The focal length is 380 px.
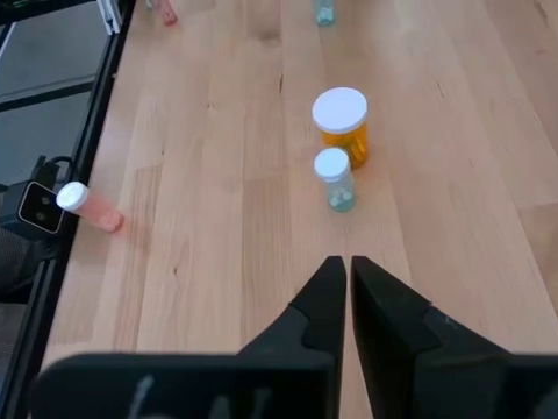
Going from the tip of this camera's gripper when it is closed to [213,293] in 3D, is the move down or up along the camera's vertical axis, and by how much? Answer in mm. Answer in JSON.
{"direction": "down", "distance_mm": 55}

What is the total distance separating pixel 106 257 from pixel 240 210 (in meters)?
0.14

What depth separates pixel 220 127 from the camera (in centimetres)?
42.6

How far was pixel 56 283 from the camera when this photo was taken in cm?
39.1

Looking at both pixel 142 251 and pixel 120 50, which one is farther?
pixel 120 50

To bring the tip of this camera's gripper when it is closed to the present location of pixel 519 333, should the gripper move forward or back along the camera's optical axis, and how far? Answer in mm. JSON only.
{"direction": "forward", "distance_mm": 140}

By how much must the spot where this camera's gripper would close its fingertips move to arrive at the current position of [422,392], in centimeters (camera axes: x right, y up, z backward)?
(0.0, -0.8, 5.7)

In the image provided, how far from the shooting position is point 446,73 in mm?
371

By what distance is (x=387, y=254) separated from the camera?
11.94 inches

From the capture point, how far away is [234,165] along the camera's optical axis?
39.5 centimetres

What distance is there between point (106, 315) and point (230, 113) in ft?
0.80

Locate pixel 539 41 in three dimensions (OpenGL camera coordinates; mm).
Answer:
(266, 172, -356)

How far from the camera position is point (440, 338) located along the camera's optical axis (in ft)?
0.19

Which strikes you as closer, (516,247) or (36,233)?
(516,247)

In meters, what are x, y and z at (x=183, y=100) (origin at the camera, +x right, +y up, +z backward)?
(-0.116, 0.133, -0.466)

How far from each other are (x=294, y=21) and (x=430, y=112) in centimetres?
23.0

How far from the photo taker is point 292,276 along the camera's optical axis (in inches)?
12.56

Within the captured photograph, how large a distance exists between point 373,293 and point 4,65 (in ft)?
11.13

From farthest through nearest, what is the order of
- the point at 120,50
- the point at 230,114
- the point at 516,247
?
the point at 120,50 → the point at 230,114 → the point at 516,247

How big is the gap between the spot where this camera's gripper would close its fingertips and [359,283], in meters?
0.02

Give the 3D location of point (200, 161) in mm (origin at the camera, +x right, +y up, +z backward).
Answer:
(-83, 52, -411)

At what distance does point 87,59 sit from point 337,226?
2.56 metres

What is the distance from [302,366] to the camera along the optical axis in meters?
0.03

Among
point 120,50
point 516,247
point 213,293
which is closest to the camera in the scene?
point 516,247

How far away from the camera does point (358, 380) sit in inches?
10.50

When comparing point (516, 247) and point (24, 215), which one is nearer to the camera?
point (516, 247)

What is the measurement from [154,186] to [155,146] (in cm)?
5.8
